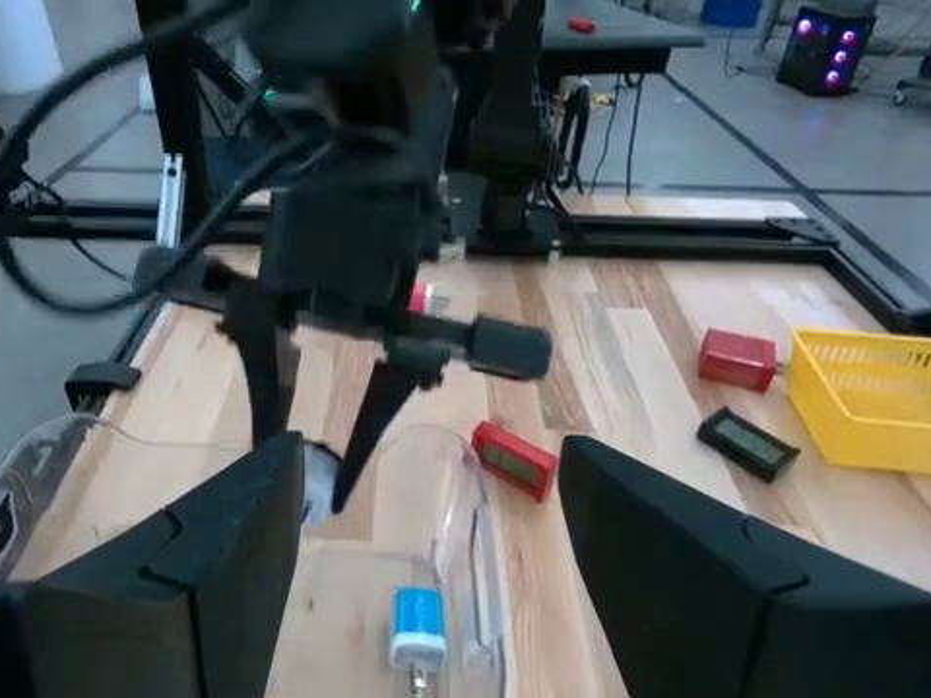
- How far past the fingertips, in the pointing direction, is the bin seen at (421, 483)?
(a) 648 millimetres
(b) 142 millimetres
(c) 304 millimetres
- c
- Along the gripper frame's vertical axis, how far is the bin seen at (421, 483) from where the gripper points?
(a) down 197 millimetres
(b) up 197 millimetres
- a
